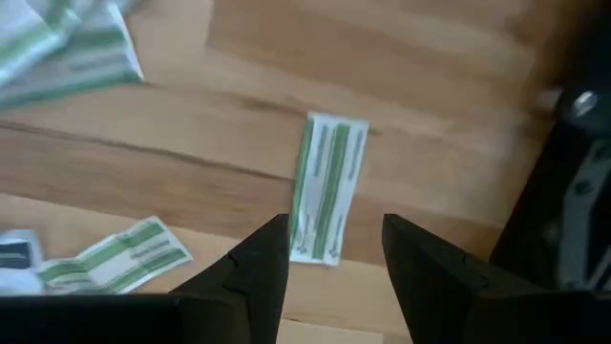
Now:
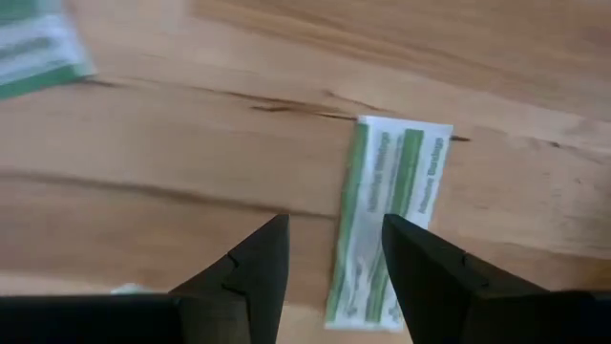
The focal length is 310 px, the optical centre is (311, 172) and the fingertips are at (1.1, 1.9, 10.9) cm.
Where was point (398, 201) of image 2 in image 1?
[333, 171]
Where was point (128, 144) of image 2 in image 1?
[160, 124]
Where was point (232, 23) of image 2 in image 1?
[232, 53]
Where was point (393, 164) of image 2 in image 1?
[330, 146]
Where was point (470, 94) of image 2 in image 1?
[380, 103]
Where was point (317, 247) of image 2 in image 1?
[278, 200]
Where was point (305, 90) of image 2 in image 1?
[274, 95]
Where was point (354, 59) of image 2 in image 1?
[308, 79]
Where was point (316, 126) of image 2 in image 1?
[279, 118]
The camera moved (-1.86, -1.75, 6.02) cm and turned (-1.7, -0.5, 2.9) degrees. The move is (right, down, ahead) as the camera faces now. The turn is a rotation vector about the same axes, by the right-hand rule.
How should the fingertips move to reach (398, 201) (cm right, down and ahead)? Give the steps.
Match in image 1: (333, 171)
Lens distortion: small
Without the rotation = (333, 171) rotated by (1.7, 0.5, -2.9) degrees = (335, 161)
Parallax in x = 335 − 398 = -63 px
Pixels from centre = 335 − 311 = 24 px
Depth = (focal length × move right − pixels from centre × move ahead) / parallax = (310 × (-1.86) − 24 × 6.02) / (-63) = (-576.6 − 144.48) / (-63) = -721.08 / (-63) = 11.4 cm
Right of the camera = (x − centre x) × depth / focal length = (398 − 311) × 11.4 / 310 = 3.2 cm
Down from the camera = (y − centre y) × depth / focal length = (201 − 172) × 11.4 / 310 = 1.1 cm
From the fingertips = (right, down, depth) − fingertips = (3.2, 1.1, 11.4) − (1.1, 1.9, 10.9) = (2.1, -0.8, 0.5) cm
Would the fingertips close on that exact spot? maybe
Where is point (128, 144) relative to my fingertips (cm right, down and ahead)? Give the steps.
Match in image 1: (160, 124)
Lens distortion: small
Without the rotation = (160, 124) rotated by (1.7, 0.5, -2.9) degrees = (160, 122)
Parallax in x = 160 − 128 = 32 px
Pixels from centre = 160 − 311 = -151 px
Depth = (focal length × move right − pixels from centre × move ahead) / parallax = (310 × (-1.86) − (-151) × 6.02) / 32 = (-576.6 − (-909.02)) / 32 = 332.42 / 32 = 10.4 cm
Right of the camera = (x − centre x) × depth / focal length = (128 − 311) × 10.4 / 310 = -6.1 cm
Down from the camera = (y − centre y) × depth / focal length = (144 − 172) × 10.4 / 310 = -0.9 cm
From the fingertips = (right, down, depth) − fingertips = (-6.1, -0.9, 10.4) − (1.1, 1.9, 10.9) = (-7.2, -2.8, -0.5) cm
Would the fingertips close on that exact spot? no
